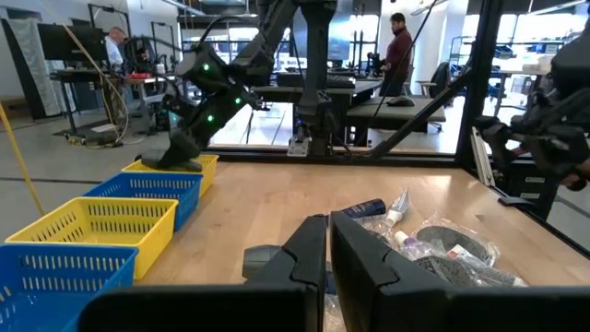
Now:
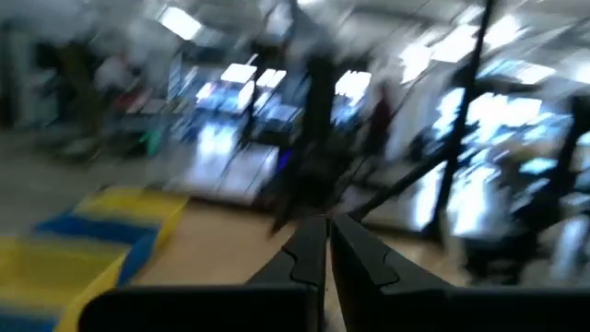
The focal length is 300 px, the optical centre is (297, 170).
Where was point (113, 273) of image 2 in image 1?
[168, 223]
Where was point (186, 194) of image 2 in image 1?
[216, 152]
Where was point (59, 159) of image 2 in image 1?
[90, 141]
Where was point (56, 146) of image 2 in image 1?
[85, 130]
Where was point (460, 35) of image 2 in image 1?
out of view
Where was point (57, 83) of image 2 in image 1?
[71, 68]
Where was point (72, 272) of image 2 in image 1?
[132, 227]
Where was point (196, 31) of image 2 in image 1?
out of view
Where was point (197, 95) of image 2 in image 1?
hidden
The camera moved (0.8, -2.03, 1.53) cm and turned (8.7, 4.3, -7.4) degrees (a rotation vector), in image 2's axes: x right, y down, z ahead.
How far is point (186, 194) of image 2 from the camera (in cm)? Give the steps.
In image 1: (216, 152)
Lens distortion: small
Corrected for the turn = (216, 152) rotated by (-8.7, -4.3, 7.4) degrees = (191, 186)
Disparity in y = 186 - 194 = -8 px, too small to triangulate
Depth ≈ 79.2 cm
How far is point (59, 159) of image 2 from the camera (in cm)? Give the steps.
In image 1: (90, 141)
Lens distortion: small
Corrected for the turn = (90, 141) rotated by (-8.7, -4.3, 7.4) degrees = (60, 157)
Disparity in y = 157 - 159 = -2 px, too small to triangulate
Depth ≈ 346.5 cm
